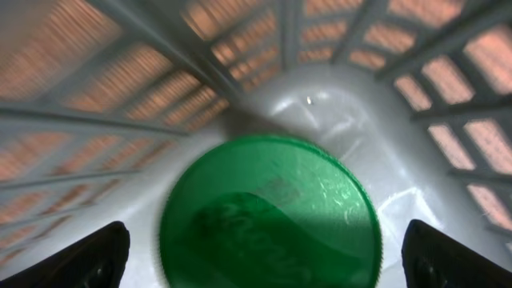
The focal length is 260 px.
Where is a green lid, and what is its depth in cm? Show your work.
Position in the image: (269, 225)
Edge pixels: (164, 212), (374, 212)
Size in the image = 374 - 164 = 210 px
Actual size: about 6.0 cm
Distance = focal length * actual size / size in the image = 260 * 6.0 / 210 = 7.4 cm
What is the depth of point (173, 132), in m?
0.124
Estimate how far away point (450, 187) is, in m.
0.141
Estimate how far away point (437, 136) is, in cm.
12.8
